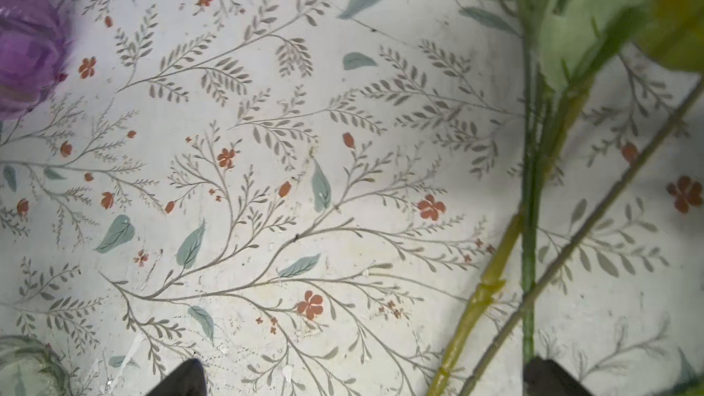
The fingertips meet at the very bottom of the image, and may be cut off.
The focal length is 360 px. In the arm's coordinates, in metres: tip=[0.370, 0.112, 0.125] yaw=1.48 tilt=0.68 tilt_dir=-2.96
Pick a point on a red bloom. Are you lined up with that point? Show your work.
Red bloom: pixel (430, 206)
Going straight down, the gripper lands at: (408, 307)
Gap right in the image ≈ 0.013 m
Gap up in the image ≈ 0.053 m
Image right, in the arm's axes = (cos(yaw), sin(yaw)) = (cos(1.48), sin(1.48)) = (0.091, 0.996)
Image up, in the arm's axes = (-sin(yaw), cos(yaw)) = (-0.996, 0.091)
Move = gap right * image right + gap up * image up = 0.013 * (0.091, 0.996) + 0.053 * (-0.996, 0.091) = (-0.052, 0.018) m
New position = tip + move = (0.370, 0.112) + (-0.052, 0.018) = (0.318, 0.130) m
Length of the move = sqrt((-0.052)^2 + 0.018^2) = 0.055 m
Lined up (within 0.02 m)? 0.055 >= 0.02, so no
